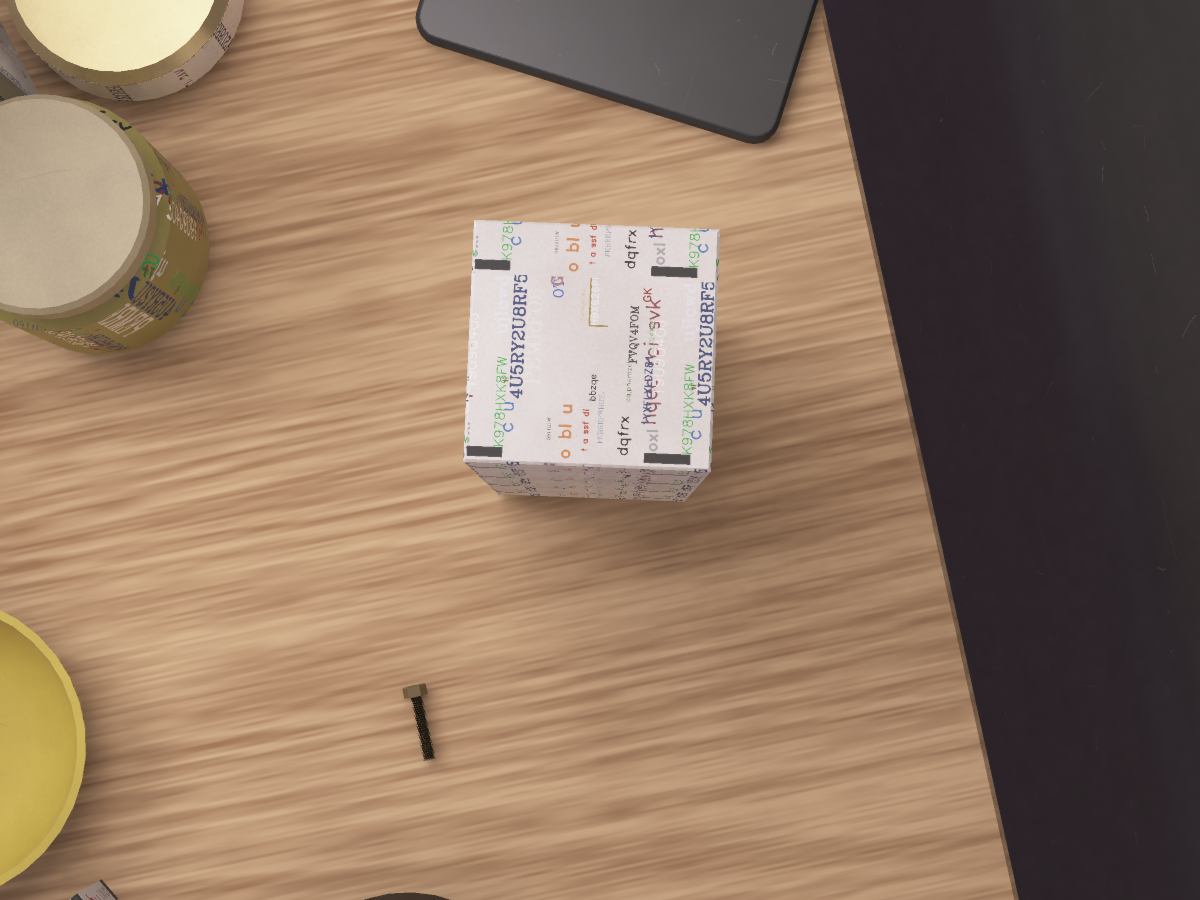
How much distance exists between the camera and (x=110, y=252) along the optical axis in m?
0.72

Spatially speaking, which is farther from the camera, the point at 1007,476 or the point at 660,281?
the point at 1007,476

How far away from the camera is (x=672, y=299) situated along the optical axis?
61.0 centimetres

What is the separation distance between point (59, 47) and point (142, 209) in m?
0.11

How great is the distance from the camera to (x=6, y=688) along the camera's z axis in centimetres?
80.4

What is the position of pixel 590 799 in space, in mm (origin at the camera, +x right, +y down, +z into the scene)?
(-4, 130, 805)

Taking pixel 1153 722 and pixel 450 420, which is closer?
pixel 450 420

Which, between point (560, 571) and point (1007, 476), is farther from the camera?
point (1007, 476)

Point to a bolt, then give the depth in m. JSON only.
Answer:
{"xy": [420, 717], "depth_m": 0.802}

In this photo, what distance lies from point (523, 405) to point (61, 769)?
0.941ft

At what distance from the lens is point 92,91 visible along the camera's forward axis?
0.81 metres

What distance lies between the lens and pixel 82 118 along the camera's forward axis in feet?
2.37

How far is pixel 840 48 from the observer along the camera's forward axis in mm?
1312

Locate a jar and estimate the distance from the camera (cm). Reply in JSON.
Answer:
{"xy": [93, 228], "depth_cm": 71.9}

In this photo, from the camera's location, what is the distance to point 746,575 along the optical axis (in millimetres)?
810

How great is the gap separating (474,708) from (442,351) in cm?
13.5

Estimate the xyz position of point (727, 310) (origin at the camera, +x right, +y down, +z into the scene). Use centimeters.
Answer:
(4.8, -5.3, 81.7)

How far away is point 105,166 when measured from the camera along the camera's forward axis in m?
0.72

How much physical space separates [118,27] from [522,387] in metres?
0.27
